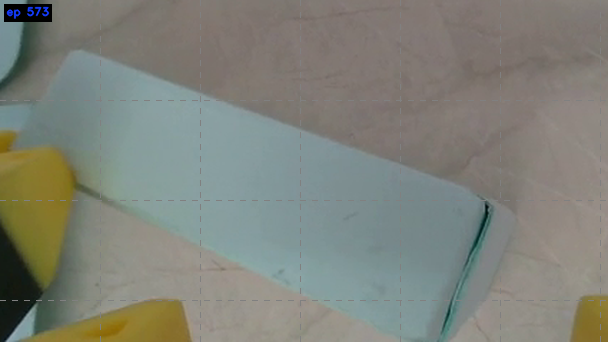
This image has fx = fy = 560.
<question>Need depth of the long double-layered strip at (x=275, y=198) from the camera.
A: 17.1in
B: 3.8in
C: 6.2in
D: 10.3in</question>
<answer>C</answer>
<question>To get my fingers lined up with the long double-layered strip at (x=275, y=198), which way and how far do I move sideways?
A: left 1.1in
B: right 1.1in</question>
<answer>A</answer>
